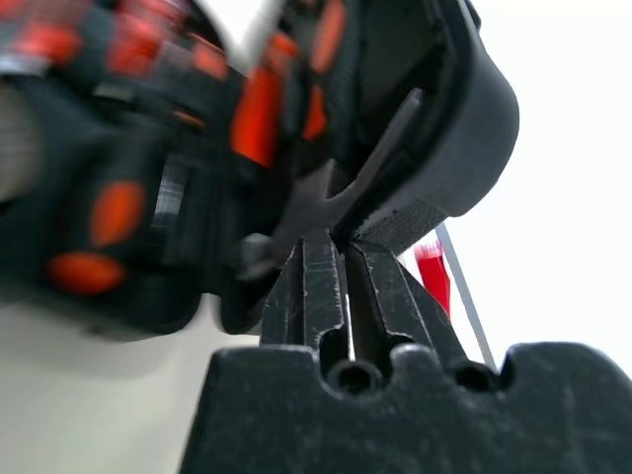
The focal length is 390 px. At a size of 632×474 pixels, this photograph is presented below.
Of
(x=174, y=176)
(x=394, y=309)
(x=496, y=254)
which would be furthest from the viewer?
(x=496, y=254)

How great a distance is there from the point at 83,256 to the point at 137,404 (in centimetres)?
6.9

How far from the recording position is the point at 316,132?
0.160m

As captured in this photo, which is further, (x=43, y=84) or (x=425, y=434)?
(x=43, y=84)

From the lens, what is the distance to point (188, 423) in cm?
18.5

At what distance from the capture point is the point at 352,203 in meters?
0.123

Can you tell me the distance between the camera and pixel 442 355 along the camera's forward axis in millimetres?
67

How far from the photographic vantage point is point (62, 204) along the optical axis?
0.497 feet

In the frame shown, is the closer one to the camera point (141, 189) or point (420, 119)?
point (420, 119)

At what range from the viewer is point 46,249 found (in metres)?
0.147

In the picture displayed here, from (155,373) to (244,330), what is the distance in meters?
0.050

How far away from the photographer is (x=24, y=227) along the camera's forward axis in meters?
0.143

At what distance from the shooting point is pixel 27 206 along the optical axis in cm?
14.4

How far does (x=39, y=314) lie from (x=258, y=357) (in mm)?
130

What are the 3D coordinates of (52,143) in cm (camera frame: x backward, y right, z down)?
(-15.0, -10.0, -3.5)

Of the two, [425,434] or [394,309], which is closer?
[425,434]

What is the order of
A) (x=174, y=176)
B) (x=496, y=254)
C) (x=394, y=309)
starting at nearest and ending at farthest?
(x=394, y=309)
(x=174, y=176)
(x=496, y=254)

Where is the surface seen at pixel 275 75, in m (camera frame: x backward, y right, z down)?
(-0.208, -0.019, -0.085)

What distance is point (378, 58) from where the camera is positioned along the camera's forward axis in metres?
0.143

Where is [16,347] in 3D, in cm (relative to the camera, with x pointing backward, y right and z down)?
(-13.9, -10.6, 4.0)

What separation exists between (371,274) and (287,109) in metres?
0.131

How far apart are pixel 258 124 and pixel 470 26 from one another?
0.117 m

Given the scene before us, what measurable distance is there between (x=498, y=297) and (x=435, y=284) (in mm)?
350
